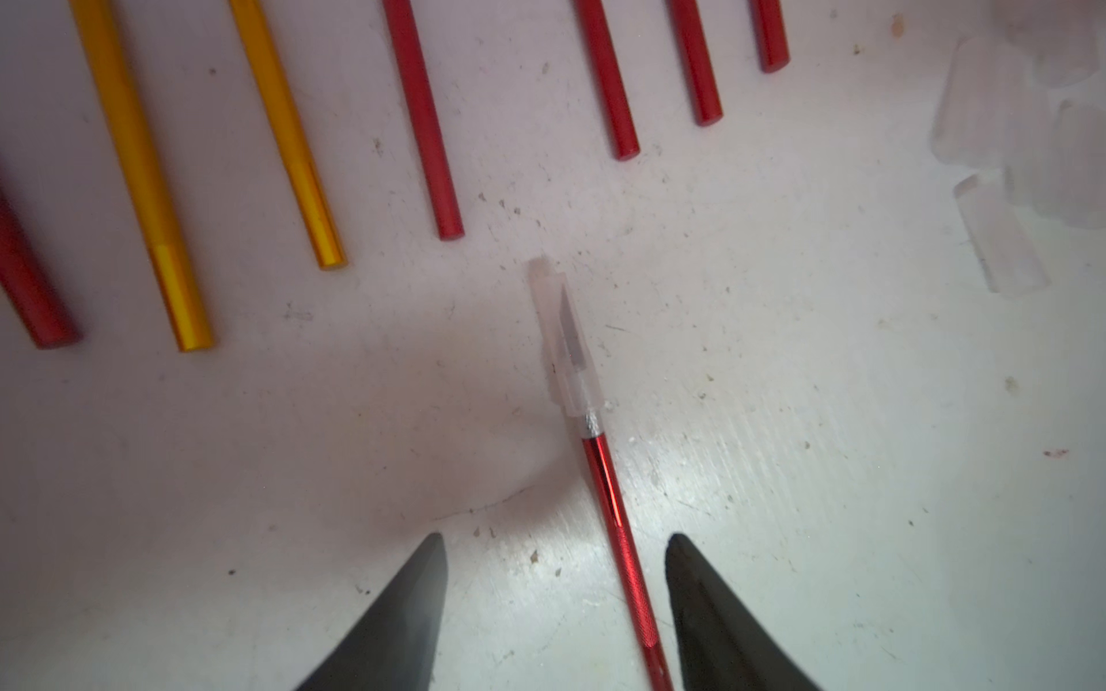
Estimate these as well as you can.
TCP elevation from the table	0.030 meters
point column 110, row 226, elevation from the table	0.000 meters
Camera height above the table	0.122 meters
